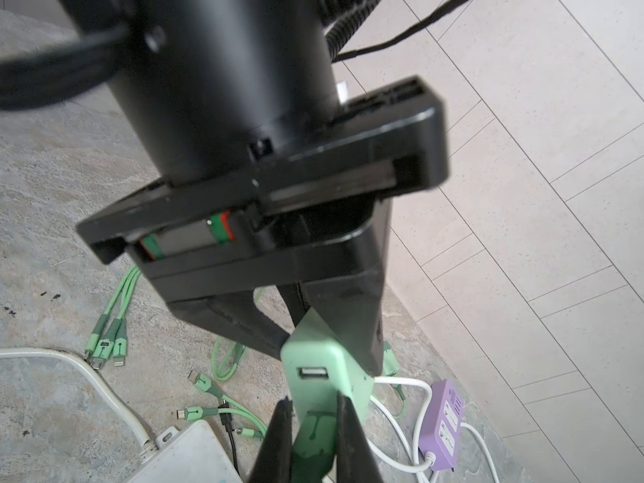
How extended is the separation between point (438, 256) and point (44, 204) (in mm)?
609

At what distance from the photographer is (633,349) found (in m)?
0.466

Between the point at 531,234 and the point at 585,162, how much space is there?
0.405ft

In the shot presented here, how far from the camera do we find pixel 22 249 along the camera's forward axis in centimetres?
22.0

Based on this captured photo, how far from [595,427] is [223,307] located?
2.534 ft

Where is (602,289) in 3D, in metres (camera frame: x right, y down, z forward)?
(0.477, 0.076, 0.469)

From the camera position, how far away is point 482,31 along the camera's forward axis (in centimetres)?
47.1

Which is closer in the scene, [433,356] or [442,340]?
[433,356]

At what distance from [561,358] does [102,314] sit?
2.387ft

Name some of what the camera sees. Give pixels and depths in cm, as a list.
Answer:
- white power strip (190, 456): 19.0 cm
- plug (314, 435): 7.1 cm
- charger (320, 367): 9.3 cm

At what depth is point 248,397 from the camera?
0.274 meters

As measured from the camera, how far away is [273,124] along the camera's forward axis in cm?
6.2

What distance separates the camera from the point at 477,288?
56.1cm

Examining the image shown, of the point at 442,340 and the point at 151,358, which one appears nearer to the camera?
the point at 151,358

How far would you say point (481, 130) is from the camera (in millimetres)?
501

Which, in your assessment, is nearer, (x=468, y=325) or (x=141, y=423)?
(x=141, y=423)

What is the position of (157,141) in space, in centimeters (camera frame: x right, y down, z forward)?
(-3.9, -2.2, 6.5)

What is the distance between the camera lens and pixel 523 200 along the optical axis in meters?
0.495
